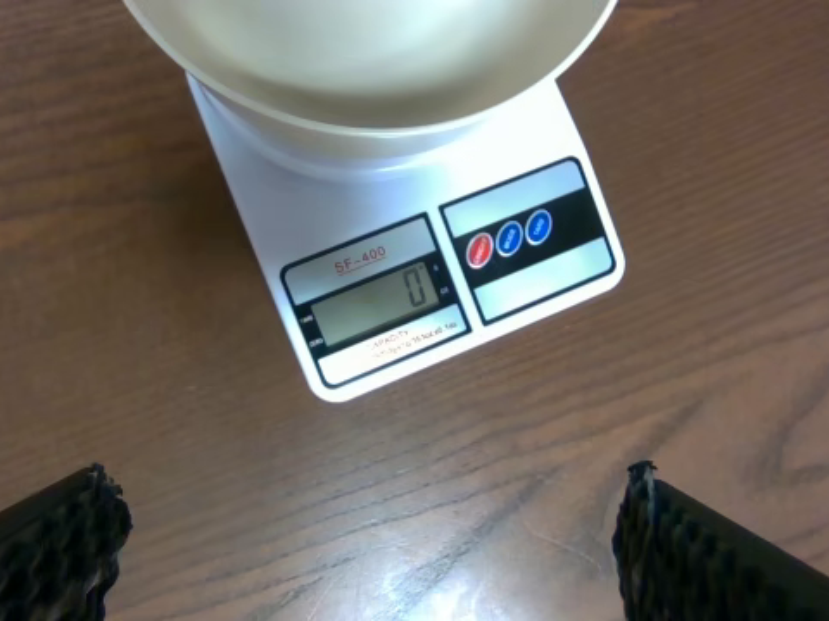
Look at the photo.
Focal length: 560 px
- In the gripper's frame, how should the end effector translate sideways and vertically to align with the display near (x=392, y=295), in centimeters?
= right by 0.7 and down by 2.7
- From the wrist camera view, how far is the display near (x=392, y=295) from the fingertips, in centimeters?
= 14.9
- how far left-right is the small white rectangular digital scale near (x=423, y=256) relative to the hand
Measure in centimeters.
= right by 2.1
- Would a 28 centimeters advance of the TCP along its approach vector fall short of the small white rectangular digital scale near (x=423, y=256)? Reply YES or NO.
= NO.
